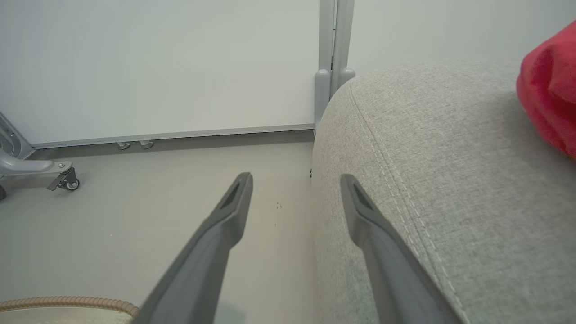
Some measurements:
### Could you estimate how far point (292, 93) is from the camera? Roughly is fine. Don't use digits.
Five hundred ninety-seven millimetres

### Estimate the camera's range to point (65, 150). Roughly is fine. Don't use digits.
Seven hundred sixty millimetres

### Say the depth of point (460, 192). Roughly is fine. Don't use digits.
One hundred sixteen millimetres

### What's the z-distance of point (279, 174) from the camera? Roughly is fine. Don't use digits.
Six hundred seven millimetres

